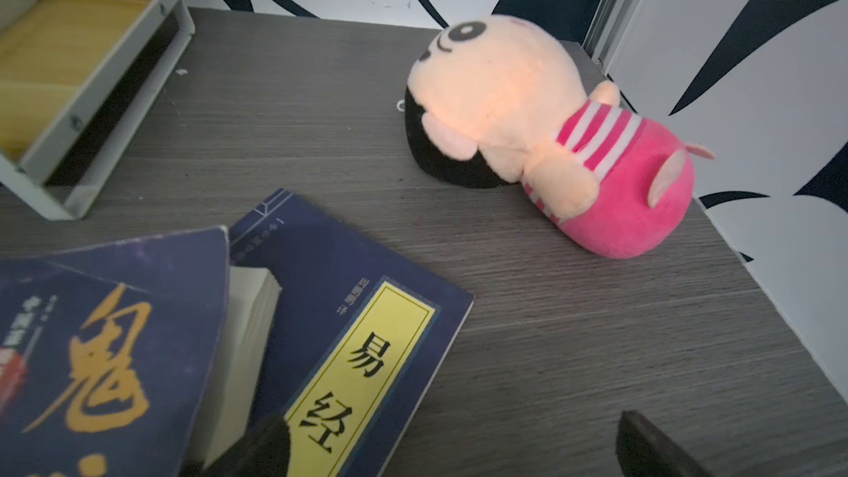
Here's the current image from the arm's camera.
Making a two-panel strip of the pink-striped plush doll and the navy book arranged as they are in the photo, which panel goes on the left, the pink-striped plush doll or the navy book?

the navy book

For a person standing opposite the camera and facing it, which side of the pink-striped plush doll is the navy book on from their point of view, right or left?

right

Suppose a haze effect is added that grows stronger toward the bottom of the picture; which of the navy book or the pink-striped plush doll looks hazier?

the navy book

